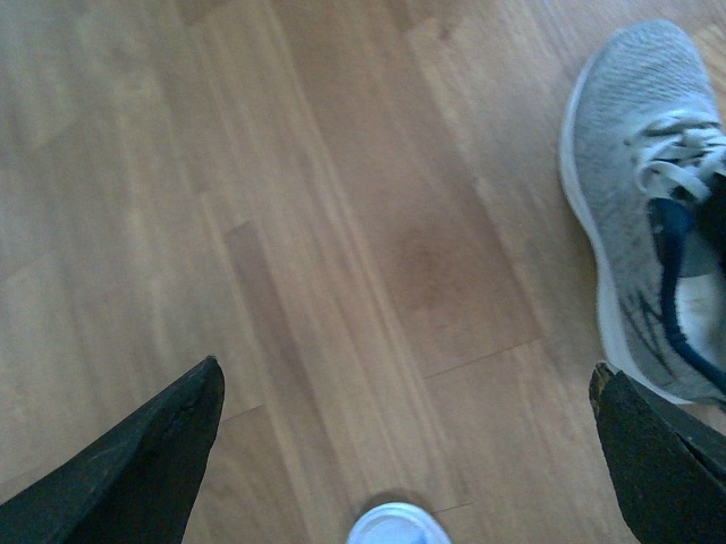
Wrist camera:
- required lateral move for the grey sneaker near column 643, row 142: right
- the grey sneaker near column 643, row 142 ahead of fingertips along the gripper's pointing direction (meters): 0.19
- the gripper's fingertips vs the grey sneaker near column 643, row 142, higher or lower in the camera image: lower
